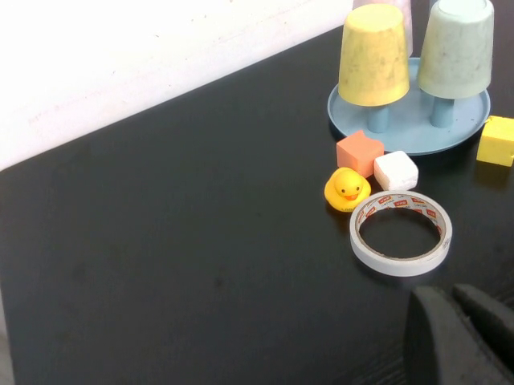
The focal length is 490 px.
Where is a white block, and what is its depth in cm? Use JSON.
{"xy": [397, 172], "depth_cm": 50.5}
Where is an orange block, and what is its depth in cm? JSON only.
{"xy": [357, 150], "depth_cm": 52.2}
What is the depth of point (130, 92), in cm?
67.9
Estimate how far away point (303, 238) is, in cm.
49.1
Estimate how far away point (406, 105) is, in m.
0.603
